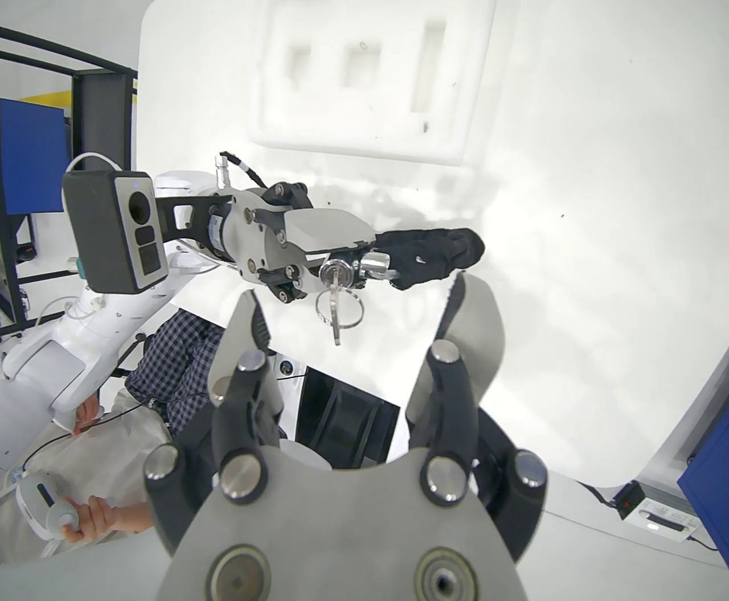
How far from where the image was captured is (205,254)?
0.248 metres

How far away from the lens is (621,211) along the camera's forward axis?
0.281 m

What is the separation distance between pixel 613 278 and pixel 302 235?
36.6 centimetres

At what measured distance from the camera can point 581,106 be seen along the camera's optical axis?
0.891 feet

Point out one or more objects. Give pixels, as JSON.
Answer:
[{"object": "key ring", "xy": [343, 311]}]

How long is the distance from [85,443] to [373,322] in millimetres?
826

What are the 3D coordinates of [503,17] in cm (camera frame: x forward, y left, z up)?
(27.5, -16.9, 30.8)

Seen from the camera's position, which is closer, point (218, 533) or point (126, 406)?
point (218, 533)

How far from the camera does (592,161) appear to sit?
0.281 metres

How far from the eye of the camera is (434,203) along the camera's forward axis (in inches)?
14.10

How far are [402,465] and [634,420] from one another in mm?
461

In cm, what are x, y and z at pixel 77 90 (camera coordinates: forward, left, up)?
(88.4, 100.4, 73.1)

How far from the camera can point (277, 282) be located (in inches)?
7.73

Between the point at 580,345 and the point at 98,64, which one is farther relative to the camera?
the point at 98,64

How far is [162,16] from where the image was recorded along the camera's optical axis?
447mm

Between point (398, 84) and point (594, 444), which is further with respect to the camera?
point (594, 444)

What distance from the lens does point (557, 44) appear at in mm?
264

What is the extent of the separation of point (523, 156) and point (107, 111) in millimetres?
1317
